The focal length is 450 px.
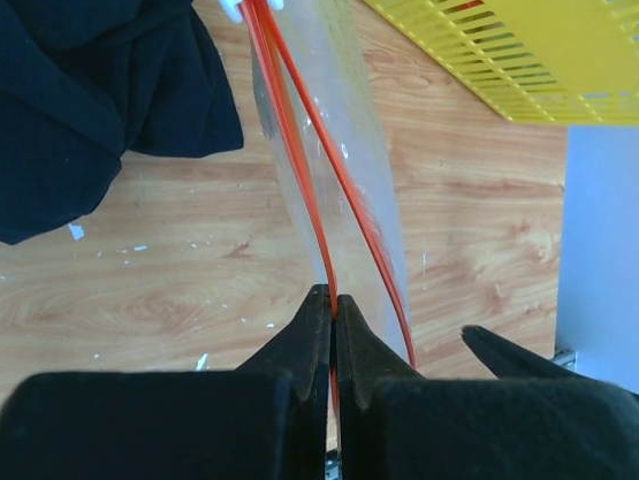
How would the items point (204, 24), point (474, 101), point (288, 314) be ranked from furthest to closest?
point (474, 101) > point (288, 314) > point (204, 24)

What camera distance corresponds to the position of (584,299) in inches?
26.73

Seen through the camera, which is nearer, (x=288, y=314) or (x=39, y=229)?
(x=39, y=229)

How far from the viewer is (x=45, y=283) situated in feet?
0.95

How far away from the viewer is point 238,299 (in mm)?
366

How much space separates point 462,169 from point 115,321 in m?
0.38

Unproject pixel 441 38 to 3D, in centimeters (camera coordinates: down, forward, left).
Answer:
(-18.4, 40.6, -11.1)

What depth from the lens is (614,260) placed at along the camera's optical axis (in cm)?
64.3

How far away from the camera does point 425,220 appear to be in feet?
1.58

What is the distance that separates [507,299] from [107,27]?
0.54 meters

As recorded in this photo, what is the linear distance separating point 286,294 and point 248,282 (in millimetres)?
38

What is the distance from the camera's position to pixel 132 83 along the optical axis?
0.27m

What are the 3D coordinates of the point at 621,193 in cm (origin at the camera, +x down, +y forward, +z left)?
(-6.7, 63.1, -43.7)

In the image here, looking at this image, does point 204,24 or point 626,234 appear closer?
point 204,24

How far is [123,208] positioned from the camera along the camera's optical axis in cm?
31.1

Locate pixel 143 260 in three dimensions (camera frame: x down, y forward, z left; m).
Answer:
(0.015, 0.322, 0.125)

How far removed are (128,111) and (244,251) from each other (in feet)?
0.45

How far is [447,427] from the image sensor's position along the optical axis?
0.03 meters

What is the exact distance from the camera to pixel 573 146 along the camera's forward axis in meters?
0.68

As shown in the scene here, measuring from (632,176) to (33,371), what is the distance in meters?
0.73

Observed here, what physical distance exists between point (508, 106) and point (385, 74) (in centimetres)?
15.8

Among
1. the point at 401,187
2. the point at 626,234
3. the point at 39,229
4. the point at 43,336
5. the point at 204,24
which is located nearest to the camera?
the point at 39,229

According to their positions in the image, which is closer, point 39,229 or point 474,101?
point 39,229
